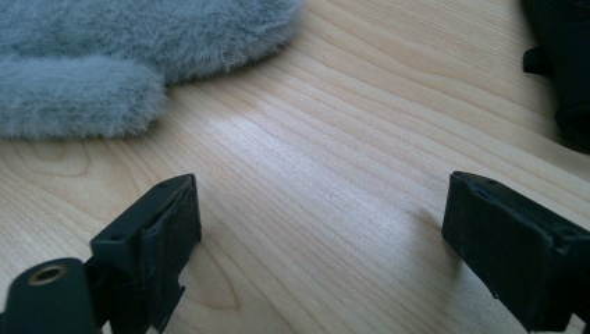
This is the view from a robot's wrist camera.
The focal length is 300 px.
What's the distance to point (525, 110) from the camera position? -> 0.128 meters.
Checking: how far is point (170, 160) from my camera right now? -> 0.117 meters.
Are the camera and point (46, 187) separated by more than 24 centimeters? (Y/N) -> N.
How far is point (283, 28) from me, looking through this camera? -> 0.131 meters.
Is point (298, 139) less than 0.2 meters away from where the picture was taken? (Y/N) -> Y.
